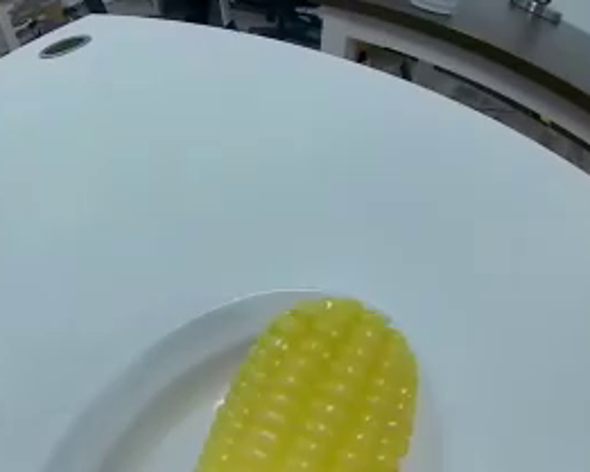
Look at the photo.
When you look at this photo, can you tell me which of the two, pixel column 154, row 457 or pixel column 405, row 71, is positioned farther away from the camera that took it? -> pixel column 405, row 71
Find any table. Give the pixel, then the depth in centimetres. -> column 462, row 30, 52 centimetres
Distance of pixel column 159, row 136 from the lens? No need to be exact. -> 25 centimetres
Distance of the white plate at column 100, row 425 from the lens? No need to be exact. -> 11 centimetres
